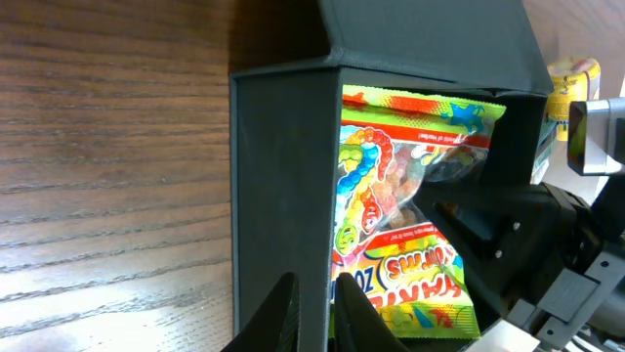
Distance of point (x=439, y=194) from the lens?
=> 8.5 inches
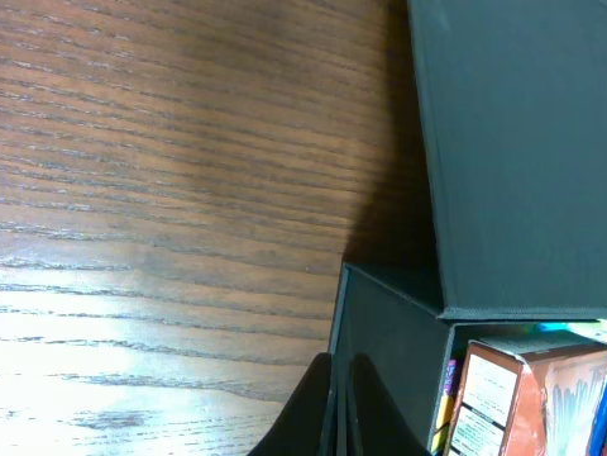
Distance of point (x=154, y=118) from the lens?
=> 6.6 inches
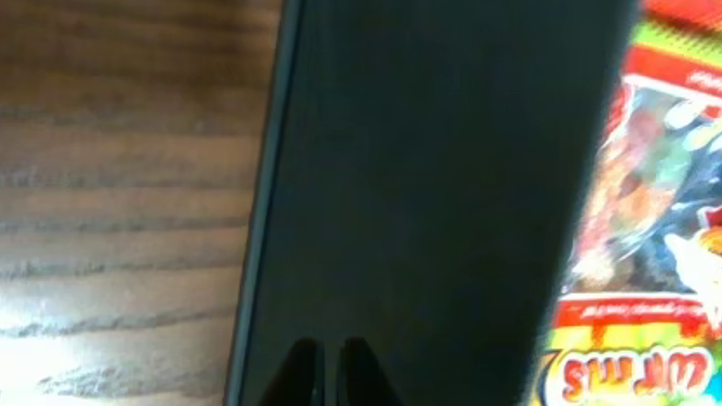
Distance of point (x=115, y=115) from the lens?
=> 4.4 inches
